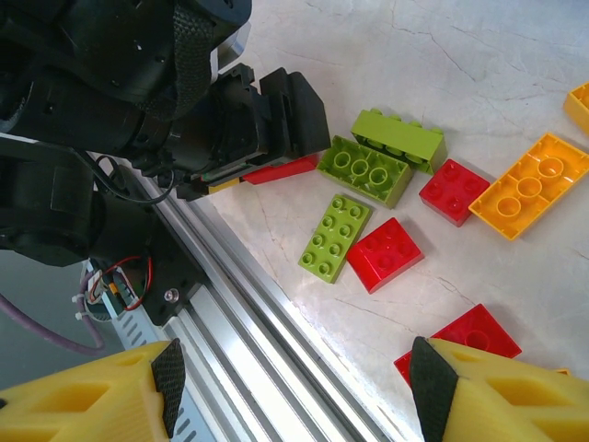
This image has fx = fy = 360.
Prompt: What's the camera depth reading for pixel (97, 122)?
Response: 169mm

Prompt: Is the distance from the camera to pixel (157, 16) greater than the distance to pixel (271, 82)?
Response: no

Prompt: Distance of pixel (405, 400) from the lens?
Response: 234mm

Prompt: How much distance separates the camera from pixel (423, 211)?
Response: 259mm

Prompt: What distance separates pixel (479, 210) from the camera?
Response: 223mm

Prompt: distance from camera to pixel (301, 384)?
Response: 270mm

